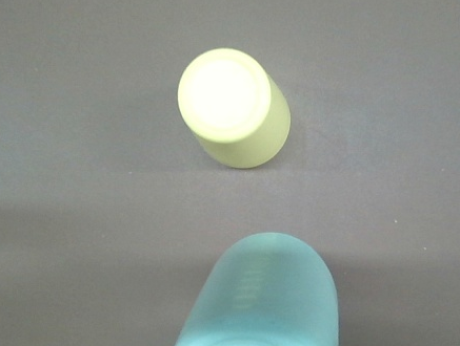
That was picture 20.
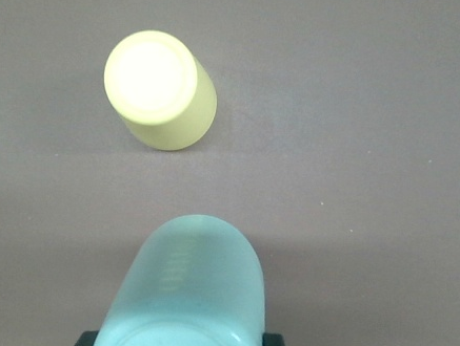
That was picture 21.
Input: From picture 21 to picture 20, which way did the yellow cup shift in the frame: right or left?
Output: Right.
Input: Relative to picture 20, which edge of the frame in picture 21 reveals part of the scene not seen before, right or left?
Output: Right.
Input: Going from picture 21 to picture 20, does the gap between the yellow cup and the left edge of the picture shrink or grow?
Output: Grow.
